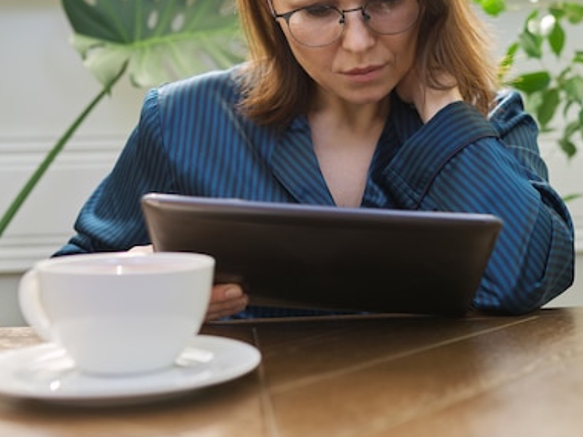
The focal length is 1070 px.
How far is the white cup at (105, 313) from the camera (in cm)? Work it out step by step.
Opposite edges: (19, 298), (210, 298)
Physical size: about 11.1 cm
Size in pixels = 210 - 19 = 191 px
Distance from the camera = focal length * physical size / size in pixels = 1070 * 11.1 / 191 = 62.2 cm
